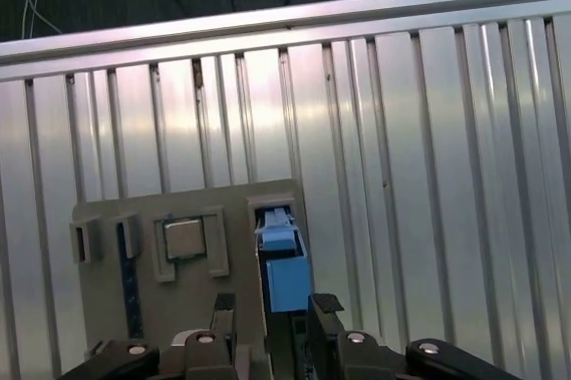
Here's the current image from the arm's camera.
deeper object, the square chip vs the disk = the square chip
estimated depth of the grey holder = 357 millimeters
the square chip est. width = 33 millimeters
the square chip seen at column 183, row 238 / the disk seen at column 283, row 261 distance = 164 millimeters
